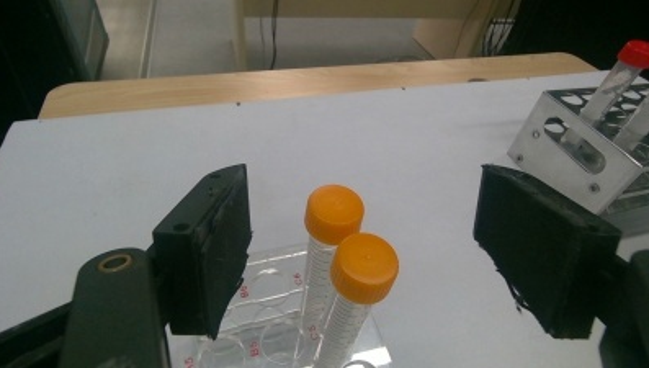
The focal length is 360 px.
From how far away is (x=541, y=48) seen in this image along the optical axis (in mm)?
1347

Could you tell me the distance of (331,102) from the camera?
1.307 ft

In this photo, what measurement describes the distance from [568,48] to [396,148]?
4.277ft

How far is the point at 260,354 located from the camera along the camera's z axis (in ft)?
0.65

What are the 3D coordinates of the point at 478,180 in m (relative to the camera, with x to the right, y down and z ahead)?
(0.144, -0.003, 0.330)

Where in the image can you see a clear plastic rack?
(259, 313)

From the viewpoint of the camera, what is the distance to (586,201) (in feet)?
0.94

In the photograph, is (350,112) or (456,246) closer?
(456,246)

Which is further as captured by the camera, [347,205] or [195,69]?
[195,69]

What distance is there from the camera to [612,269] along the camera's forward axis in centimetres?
6.5

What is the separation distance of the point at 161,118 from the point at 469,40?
5.675ft

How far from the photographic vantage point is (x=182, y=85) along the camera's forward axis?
1.403ft

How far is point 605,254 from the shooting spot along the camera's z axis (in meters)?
0.07

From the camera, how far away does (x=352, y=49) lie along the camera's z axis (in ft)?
6.81

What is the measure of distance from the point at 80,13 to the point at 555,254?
1742 mm

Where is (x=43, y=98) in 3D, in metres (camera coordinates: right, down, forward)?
(-0.914, -0.277, 1.149)

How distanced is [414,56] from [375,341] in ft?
6.99

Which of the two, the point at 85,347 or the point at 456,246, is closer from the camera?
the point at 85,347
